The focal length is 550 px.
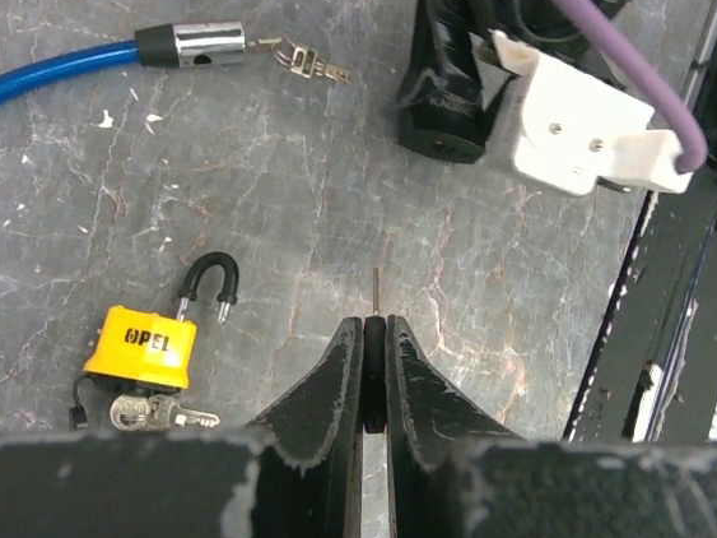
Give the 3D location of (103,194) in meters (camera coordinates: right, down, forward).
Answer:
(-0.141, -0.041, 0.310)

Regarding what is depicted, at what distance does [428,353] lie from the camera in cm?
35.3

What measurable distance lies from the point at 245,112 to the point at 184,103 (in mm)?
36

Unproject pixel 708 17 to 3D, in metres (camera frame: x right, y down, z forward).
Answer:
(0.324, -0.233, 0.487)

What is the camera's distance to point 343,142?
1.172ft

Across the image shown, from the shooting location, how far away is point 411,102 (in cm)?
33.7

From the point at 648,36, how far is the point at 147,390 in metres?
0.475

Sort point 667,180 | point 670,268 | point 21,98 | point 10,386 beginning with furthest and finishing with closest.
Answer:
1. point 670,268
2. point 21,98
3. point 10,386
4. point 667,180

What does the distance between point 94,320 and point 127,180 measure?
8.0 cm

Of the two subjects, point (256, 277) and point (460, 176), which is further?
point (460, 176)

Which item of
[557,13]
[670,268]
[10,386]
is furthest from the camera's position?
[670,268]

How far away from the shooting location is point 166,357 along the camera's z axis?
0.282 meters

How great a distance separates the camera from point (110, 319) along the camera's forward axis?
0.278 meters

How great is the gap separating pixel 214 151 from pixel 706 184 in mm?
397

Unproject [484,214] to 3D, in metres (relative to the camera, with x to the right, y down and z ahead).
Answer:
(0.088, -0.038, 0.381)

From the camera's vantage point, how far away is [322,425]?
79 millimetres

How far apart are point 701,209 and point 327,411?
46.5 cm

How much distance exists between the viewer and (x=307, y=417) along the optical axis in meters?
0.082

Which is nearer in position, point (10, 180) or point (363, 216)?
point (10, 180)

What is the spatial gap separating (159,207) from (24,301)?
83 millimetres

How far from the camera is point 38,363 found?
11.37 inches

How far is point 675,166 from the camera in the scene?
0.196 metres

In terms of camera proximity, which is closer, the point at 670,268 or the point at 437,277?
the point at 437,277
